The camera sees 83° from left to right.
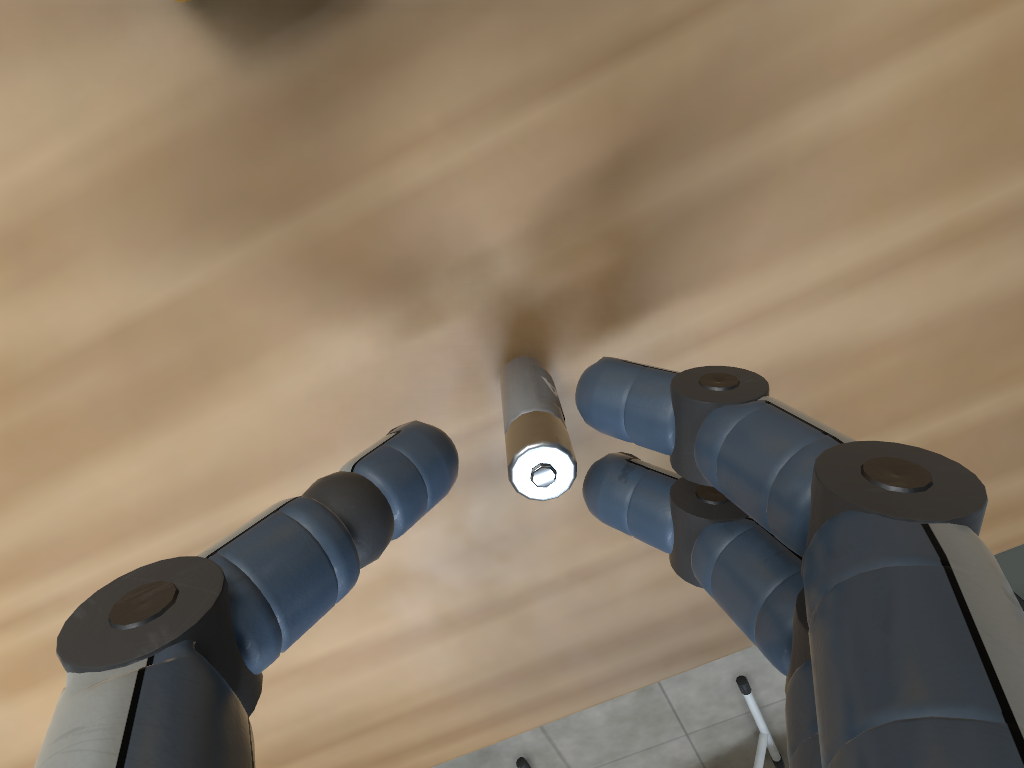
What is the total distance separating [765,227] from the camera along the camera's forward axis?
14.8 cm

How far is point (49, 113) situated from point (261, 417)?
0.084 meters

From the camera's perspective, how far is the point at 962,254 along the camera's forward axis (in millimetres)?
154

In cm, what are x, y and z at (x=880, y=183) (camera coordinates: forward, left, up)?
(14.6, -9.2, 5.0)

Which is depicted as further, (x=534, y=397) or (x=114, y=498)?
(x=114, y=498)

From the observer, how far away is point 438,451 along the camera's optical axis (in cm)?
11.8

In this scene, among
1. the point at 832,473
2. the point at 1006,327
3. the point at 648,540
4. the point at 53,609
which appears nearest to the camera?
the point at 832,473

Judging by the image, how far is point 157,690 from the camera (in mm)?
64

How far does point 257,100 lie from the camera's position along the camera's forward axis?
0.131 metres

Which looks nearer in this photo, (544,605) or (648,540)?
(648,540)

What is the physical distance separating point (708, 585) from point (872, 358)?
0.102 metres

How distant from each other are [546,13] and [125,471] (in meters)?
0.163

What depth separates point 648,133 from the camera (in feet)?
0.453

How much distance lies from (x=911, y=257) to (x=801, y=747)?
13.5 cm

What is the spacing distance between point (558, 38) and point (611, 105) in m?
0.019

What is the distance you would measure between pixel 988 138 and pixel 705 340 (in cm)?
8.2

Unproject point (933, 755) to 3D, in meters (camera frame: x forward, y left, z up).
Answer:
(0.040, -0.029, -0.026)

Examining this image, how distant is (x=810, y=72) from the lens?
0.135 metres

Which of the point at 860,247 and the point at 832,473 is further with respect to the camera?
the point at 860,247

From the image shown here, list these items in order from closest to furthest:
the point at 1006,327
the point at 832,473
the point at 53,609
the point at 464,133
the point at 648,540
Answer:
the point at 832,473
the point at 648,540
the point at 464,133
the point at 1006,327
the point at 53,609

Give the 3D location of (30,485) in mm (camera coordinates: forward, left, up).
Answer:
(166, 138, -29)

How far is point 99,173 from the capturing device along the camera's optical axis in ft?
0.444

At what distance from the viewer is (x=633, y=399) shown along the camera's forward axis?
4.18 inches
